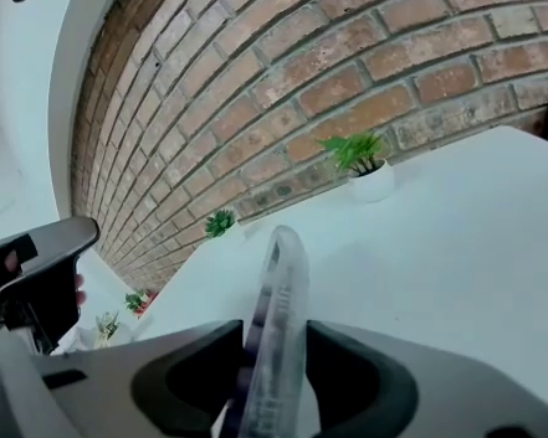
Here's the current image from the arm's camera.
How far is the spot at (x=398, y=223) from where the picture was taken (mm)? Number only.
176
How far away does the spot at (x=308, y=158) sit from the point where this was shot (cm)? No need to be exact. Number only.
33
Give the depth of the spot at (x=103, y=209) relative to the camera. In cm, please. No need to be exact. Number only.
77
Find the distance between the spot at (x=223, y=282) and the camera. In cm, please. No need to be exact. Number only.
29
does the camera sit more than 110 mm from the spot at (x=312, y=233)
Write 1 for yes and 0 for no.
1
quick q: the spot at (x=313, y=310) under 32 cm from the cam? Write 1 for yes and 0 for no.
1
